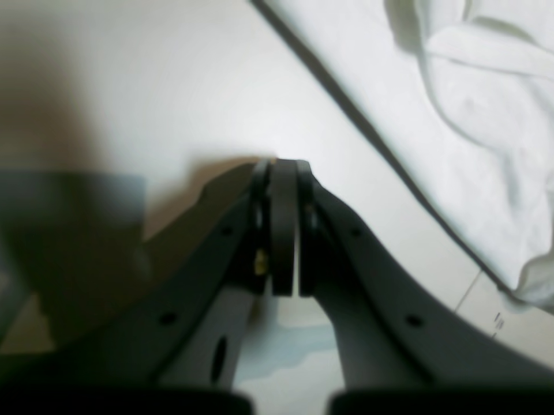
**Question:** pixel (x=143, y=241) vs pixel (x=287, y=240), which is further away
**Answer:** pixel (x=143, y=241)

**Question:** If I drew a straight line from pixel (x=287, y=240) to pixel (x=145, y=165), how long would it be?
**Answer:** 5.6 cm

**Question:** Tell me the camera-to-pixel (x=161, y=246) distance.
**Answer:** 11.5 cm

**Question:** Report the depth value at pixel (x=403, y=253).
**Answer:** 14.3 cm

